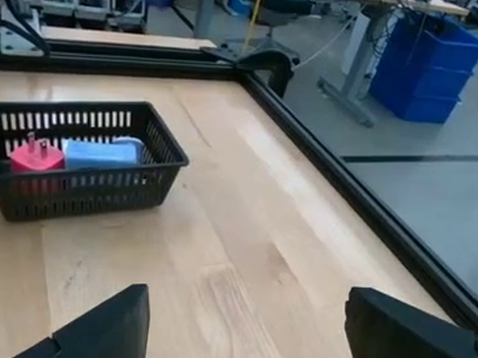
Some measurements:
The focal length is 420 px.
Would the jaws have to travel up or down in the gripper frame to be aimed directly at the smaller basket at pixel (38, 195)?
down
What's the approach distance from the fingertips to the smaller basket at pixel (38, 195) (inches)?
7.8 inches
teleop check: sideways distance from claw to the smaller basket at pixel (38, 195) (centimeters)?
left by 13.2 centimeters
